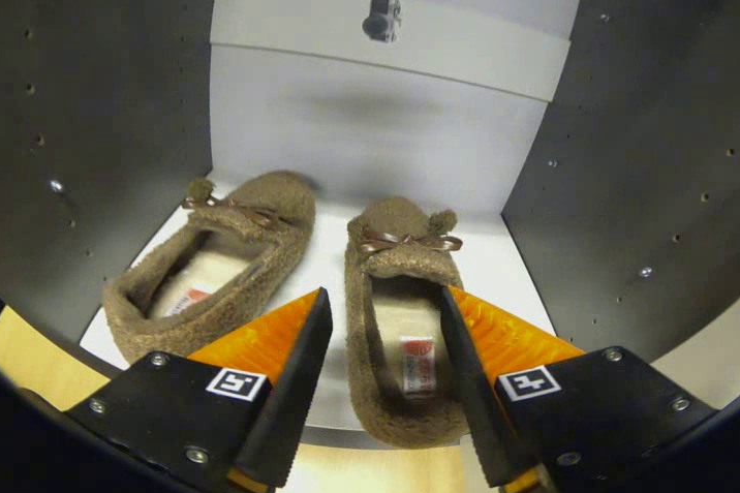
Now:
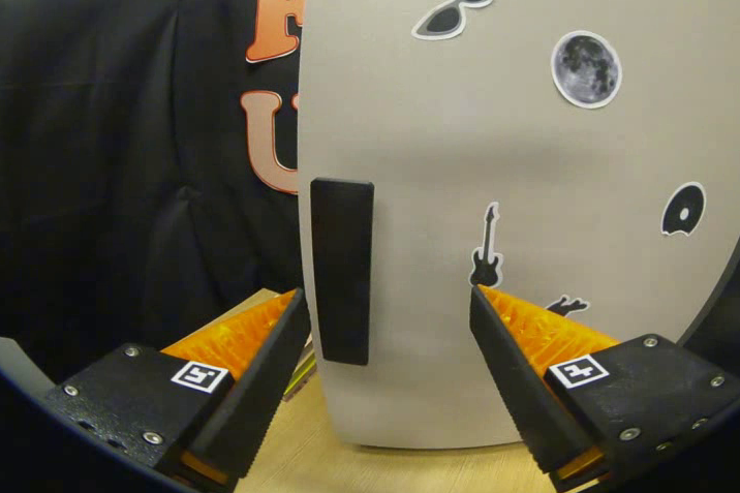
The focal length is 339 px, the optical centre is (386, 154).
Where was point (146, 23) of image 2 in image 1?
out of view
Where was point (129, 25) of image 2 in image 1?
out of view
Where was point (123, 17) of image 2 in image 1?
out of view
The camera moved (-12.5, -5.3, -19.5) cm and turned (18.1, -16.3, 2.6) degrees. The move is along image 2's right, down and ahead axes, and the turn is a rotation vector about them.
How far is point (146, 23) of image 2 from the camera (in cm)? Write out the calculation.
Match in image 1: out of view, so can't triangulate
Depth ≈ 74.0 cm
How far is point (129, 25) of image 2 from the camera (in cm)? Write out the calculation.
Match in image 1: out of view, so can't triangulate
Depth ≈ 68.4 cm
